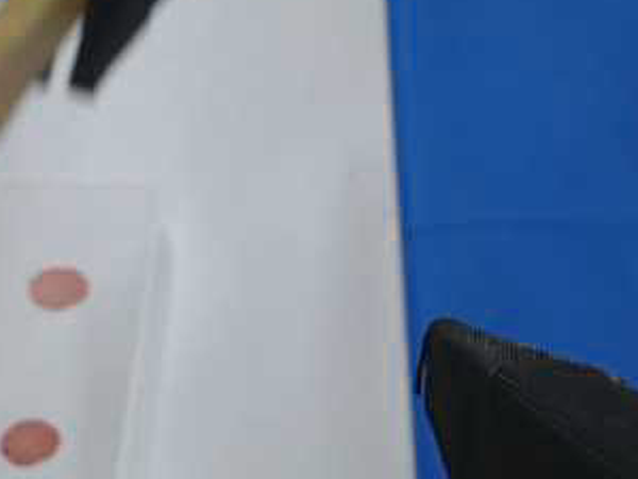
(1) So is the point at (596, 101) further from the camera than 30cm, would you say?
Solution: Yes.
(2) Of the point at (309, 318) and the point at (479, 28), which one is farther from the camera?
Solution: The point at (479, 28).
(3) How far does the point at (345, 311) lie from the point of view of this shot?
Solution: 43.9cm.
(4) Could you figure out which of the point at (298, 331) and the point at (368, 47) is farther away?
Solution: The point at (368, 47).
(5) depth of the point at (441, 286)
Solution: 45.0cm.
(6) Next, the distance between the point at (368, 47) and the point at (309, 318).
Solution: 14.7cm.
